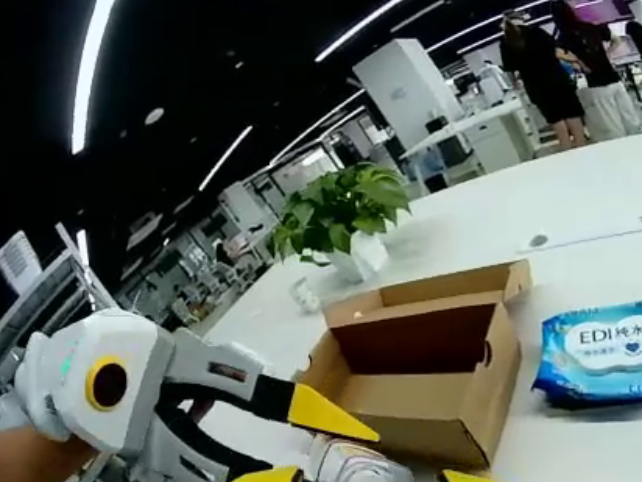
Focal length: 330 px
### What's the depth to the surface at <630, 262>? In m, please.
~0.314 meters

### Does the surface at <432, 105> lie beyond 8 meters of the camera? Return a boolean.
false

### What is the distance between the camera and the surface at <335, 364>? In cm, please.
~49.8 centimeters

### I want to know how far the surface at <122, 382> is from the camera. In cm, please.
~13.2 centimeters

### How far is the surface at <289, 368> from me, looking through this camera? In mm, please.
~690 millimeters

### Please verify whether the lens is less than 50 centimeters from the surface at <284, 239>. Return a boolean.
false

